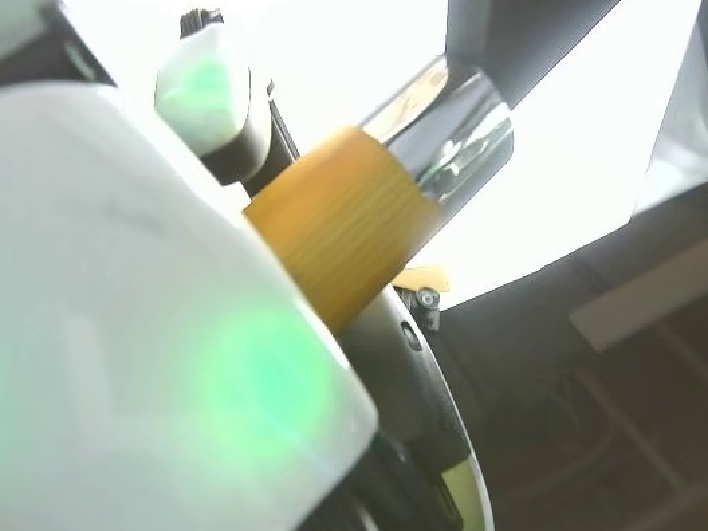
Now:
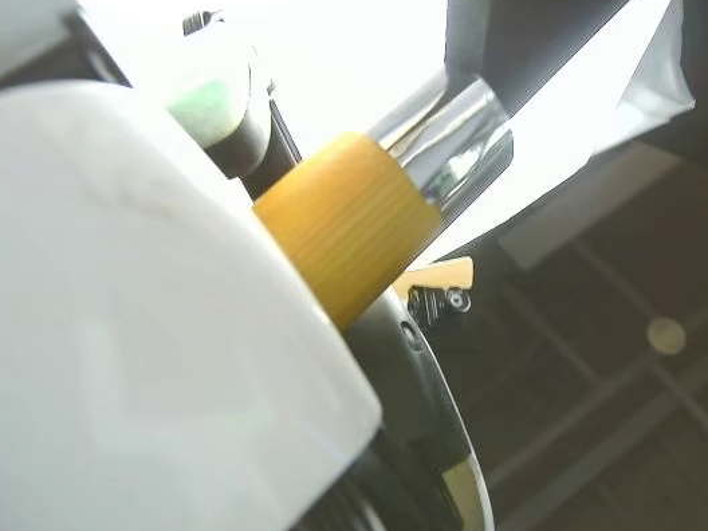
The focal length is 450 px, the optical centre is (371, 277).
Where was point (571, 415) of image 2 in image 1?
[646, 520]
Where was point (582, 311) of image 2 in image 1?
[661, 402]
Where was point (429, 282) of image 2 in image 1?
[407, 282]
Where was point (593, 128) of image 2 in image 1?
[626, 182]
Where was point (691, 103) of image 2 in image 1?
out of view
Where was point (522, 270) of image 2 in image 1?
[595, 350]
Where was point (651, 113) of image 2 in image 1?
[689, 171]
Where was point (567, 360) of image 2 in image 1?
[642, 454]
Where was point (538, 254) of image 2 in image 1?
[612, 334]
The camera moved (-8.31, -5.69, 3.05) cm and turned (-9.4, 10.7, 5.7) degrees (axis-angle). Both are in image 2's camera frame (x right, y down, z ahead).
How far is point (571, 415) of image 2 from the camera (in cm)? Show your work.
In image 1: (646, 520)
Lens distortion: too large to triangulate
Estimated depth: about 186.9 cm
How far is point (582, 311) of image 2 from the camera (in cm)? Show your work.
In image 1: (661, 402)
Lens distortion: too large to triangulate
Estimated depth: about 188.3 cm
